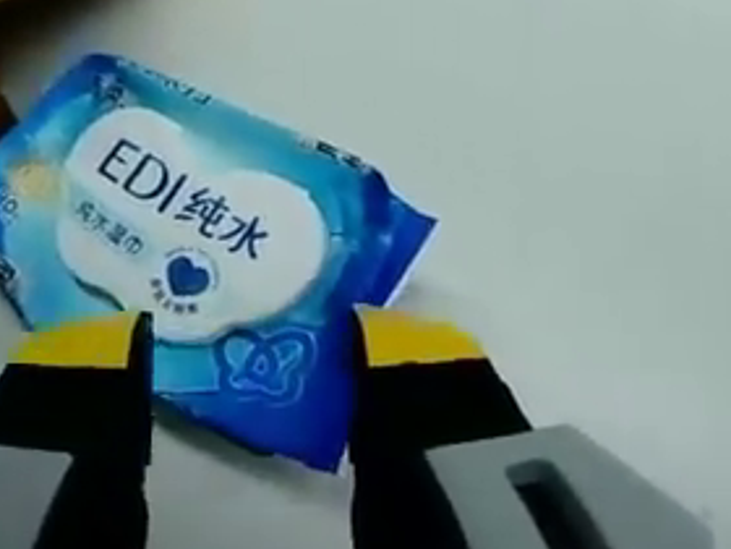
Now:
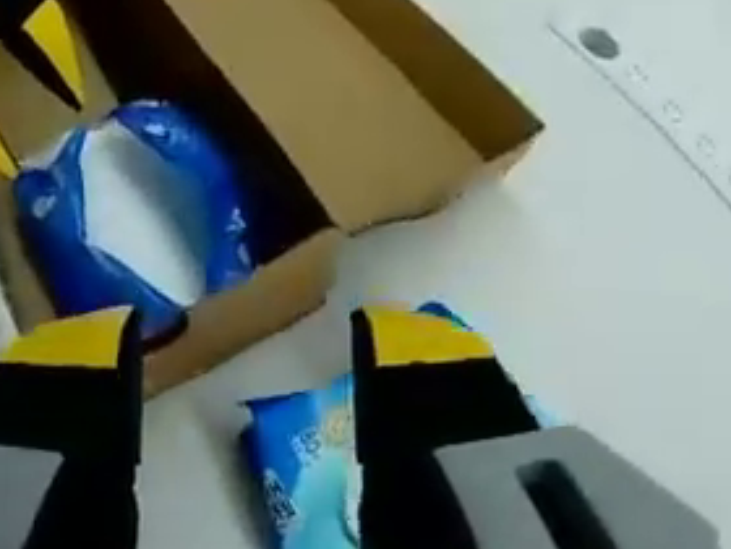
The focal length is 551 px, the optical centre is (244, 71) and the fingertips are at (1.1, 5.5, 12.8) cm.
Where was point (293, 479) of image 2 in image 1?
[1, 238]
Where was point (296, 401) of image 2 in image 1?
out of view
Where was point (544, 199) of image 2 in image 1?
out of view
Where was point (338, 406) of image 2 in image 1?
[22, 163]
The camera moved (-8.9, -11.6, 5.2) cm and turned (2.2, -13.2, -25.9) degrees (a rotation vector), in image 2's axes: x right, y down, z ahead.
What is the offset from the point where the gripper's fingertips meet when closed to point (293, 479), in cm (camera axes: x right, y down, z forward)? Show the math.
Same point in image 1: (1, 238)
Lens distortion: too large to triangulate
Depth ~ 16.3 cm
Right of the camera ~ 1.8 cm
Down from the camera ~ 15.1 cm
Offset = (right, down, depth) - fingertips = (1.8, 15.1, 16.3) - (1.1, 5.5, 12.8) = (0.7, 9.6, 3.5) cm
Is that point where the fingertips would close? no
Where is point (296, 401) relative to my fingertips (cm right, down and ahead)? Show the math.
Same point in image 1: out of view, so can't triangulate
Depth ~ 17.9 cm
Right of the camera ~ 1.9 cm
Down from the camera ~ 12.3 cm
Offset = (right, down, depth) - fingertips = (1.9, 12.3, 17.9) - (1.1, 5.5, 12.8) = (0.8, 6.8, 5.1) cm
Is that point where the fingertips would close? no
